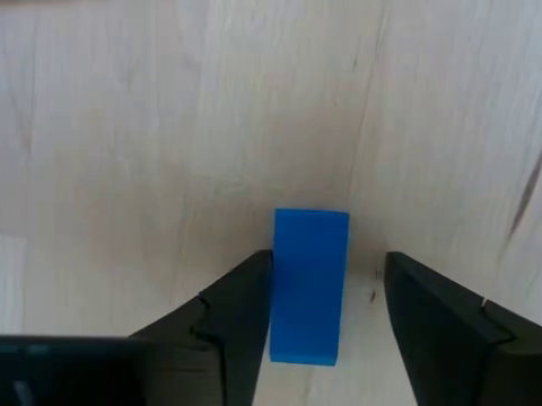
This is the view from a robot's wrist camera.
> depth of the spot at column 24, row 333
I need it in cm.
10.9 cm
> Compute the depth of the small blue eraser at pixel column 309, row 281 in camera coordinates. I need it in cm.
9.2 cm
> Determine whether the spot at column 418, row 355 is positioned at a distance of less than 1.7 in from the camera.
nope
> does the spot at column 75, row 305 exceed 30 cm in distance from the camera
nope
